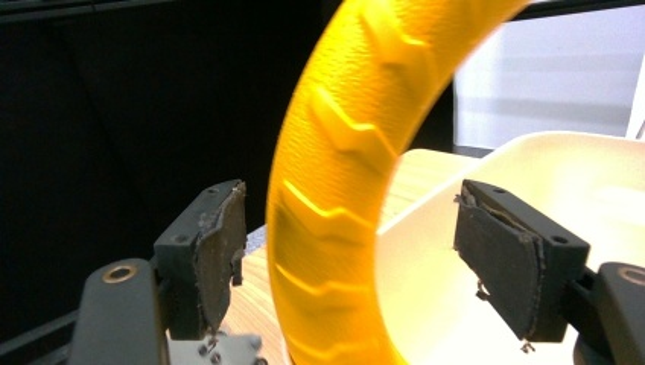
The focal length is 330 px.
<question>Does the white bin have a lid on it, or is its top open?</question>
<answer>Its top is open</answer>
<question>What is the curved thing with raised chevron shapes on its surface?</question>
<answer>It is a thick yellow-orange ring or curved tube, which looks like a toy.</answer>
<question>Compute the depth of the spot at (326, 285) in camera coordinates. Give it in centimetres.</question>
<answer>Around 9.5 cm.</answer>
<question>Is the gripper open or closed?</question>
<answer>Open</answer>
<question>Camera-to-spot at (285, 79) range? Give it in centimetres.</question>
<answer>The spot at (285, 79) sits about 130.1 cm away.</answer>
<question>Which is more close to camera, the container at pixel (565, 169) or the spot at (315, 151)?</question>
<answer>Should be the spot at (315, 151).</answer>
